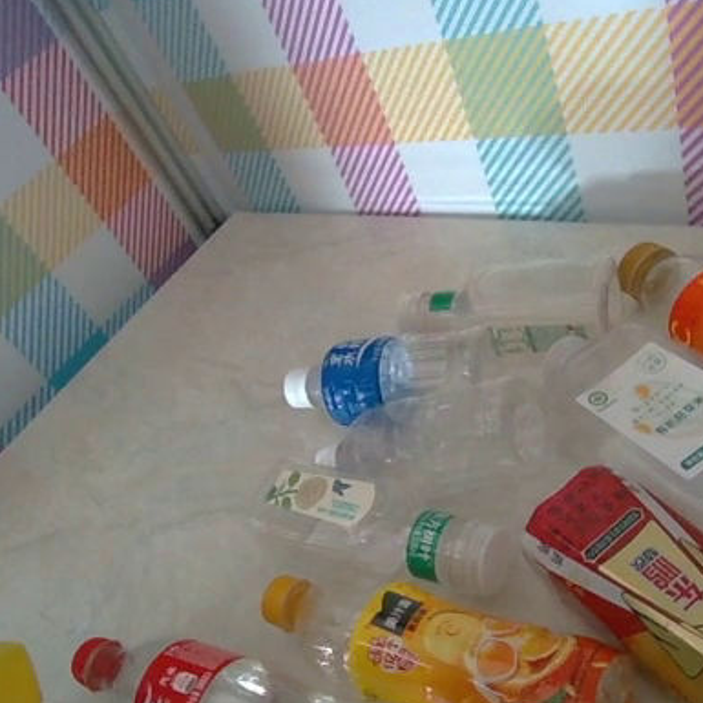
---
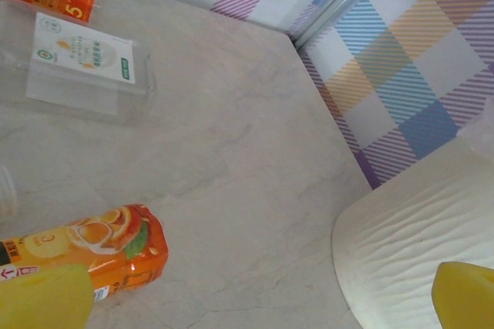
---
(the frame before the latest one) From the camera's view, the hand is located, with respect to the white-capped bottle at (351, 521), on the right.
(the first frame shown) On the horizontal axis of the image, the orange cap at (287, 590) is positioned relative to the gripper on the left.
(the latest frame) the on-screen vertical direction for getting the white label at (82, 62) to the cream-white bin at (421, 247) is down
